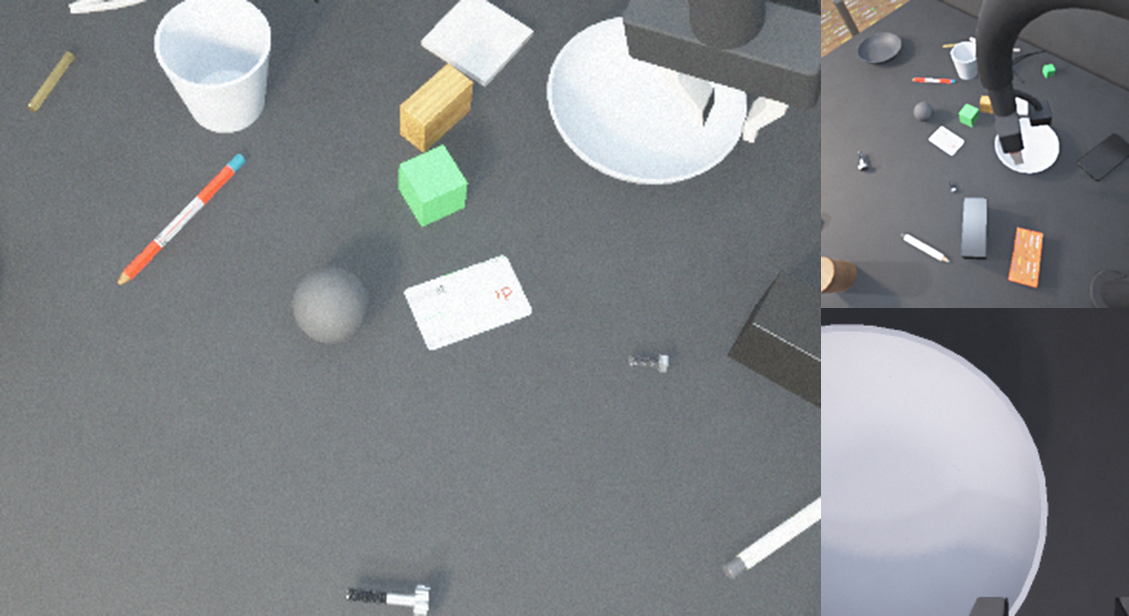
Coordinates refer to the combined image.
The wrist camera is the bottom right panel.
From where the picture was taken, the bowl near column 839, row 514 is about 18.5 cm away.
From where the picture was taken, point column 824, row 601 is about 17.6 cm away.
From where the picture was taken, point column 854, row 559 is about 18.3 cm away.
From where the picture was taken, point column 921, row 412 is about 18.9 cm away.
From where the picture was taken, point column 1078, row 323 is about 21.3 cm away.
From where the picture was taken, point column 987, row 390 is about 16.7 cm away.
